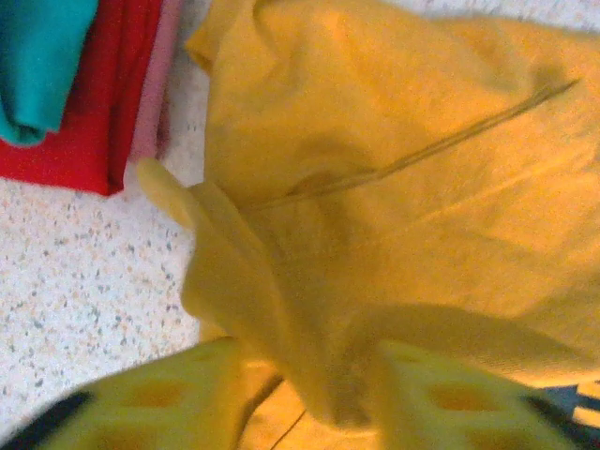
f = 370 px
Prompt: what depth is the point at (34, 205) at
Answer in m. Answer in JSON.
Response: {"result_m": 0.163}

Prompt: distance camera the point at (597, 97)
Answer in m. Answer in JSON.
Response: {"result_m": 0.130}

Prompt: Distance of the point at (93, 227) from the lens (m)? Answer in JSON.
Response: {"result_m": 0.160}

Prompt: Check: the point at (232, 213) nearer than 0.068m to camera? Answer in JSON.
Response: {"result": false}

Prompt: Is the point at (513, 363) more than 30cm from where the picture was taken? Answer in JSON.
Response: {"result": false}

